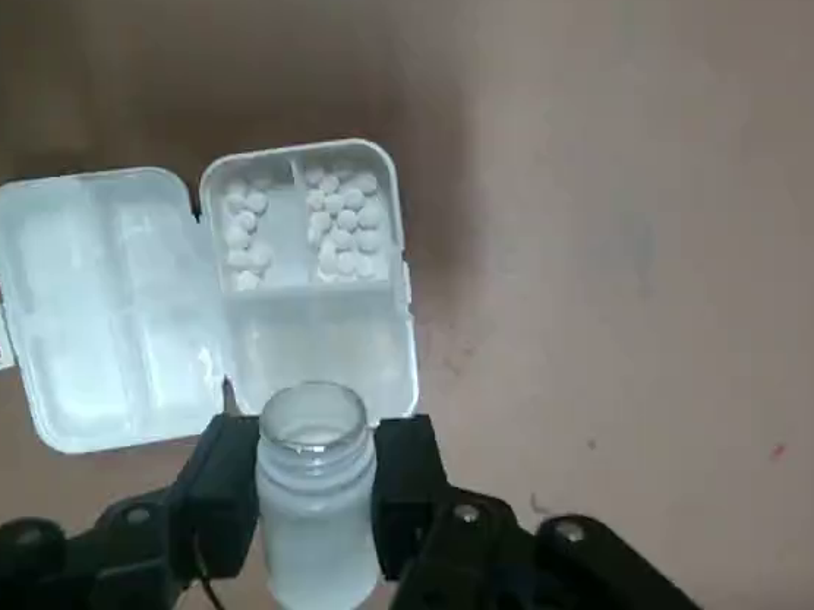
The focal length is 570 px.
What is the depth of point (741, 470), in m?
0.242
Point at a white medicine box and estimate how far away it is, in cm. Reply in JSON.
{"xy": [208, 291], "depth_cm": 22.1}
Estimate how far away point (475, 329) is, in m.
0.234
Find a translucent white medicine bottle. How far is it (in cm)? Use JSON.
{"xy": [312, 508], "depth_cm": 11.5}
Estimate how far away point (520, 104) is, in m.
0.213
